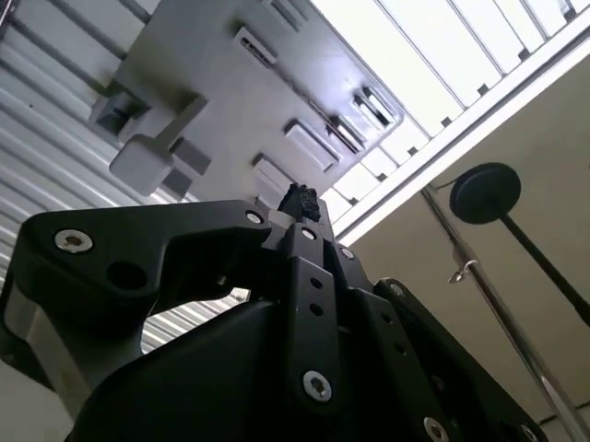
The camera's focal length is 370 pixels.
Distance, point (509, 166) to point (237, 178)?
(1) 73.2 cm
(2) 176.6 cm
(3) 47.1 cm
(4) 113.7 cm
4

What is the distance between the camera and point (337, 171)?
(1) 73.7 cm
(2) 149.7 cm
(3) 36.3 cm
3

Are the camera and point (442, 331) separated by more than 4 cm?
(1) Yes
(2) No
1

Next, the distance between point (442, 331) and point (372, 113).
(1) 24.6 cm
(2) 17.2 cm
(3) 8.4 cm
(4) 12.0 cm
1

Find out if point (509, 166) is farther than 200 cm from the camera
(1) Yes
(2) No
2

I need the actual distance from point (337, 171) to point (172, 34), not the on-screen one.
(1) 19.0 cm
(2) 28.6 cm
1

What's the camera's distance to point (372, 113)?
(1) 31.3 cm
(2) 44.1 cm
1

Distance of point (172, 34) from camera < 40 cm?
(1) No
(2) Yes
2

